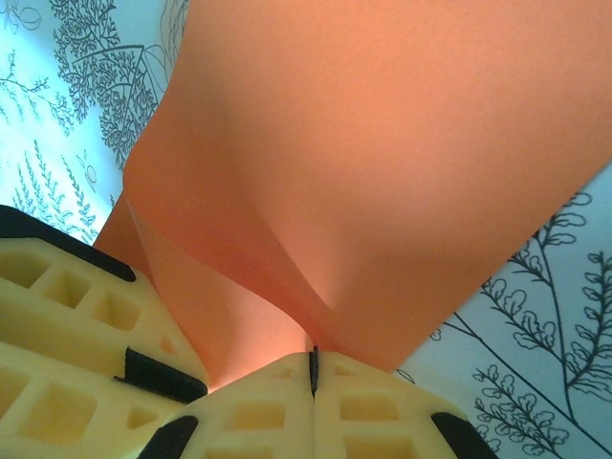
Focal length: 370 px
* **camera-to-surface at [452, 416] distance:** 0.062 m
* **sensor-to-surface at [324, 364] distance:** 0.082 m
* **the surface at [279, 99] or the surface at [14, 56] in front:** the surface at [279, 99]
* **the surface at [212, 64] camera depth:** 0.097 m
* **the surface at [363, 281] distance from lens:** 0.086 m
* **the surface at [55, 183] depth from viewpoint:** 0.183 m
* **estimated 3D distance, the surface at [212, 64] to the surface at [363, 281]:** 0.067 m
